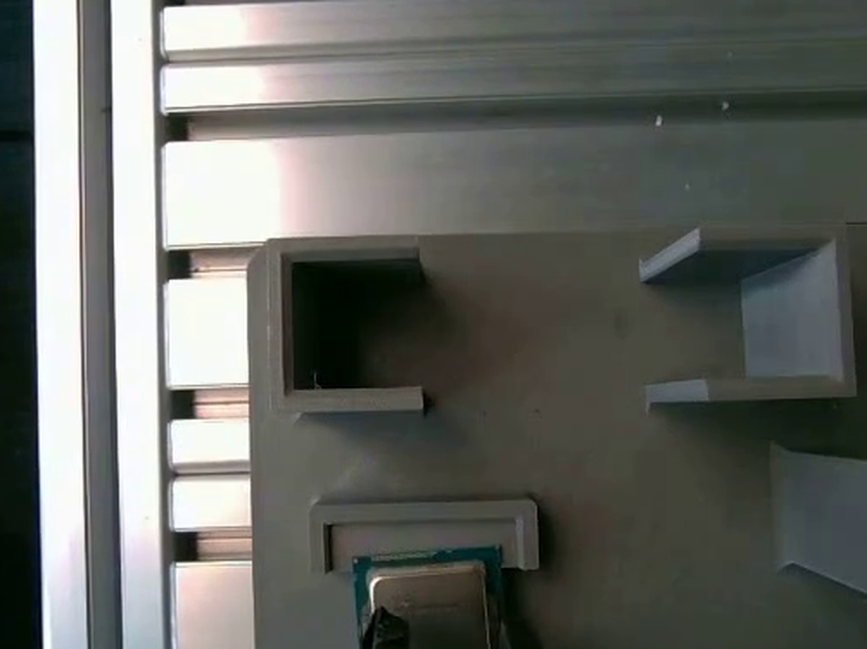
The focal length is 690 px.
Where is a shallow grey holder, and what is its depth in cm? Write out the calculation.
Position in the image: (788, 271)
Endpoints: (742, 229), (751, 398)
Size in the image = sqrt((751 - 742)**2 + (398 - 229)**2) = 169 px
True size ~ 3.7 cm
Distance from the camera = focal length * true size / size in the image = 690 * 3.7 / 169 = 15.1 cm
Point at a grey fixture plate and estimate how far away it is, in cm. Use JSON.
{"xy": [657, 599], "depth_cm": 18.3}
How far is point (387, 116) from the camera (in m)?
0.196
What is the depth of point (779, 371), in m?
0.168
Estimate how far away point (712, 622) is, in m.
0.183
